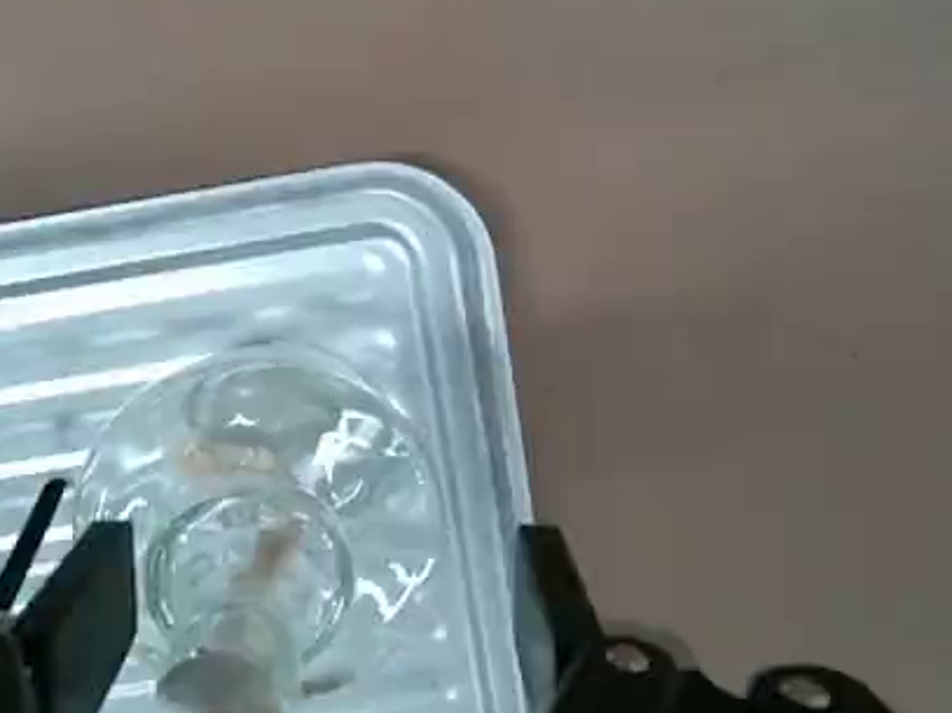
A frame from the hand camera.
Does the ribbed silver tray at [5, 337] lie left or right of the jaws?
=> Left.
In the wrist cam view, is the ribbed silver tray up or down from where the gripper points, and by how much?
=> 2.3 cm up.
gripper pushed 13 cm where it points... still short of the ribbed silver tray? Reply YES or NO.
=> NO.
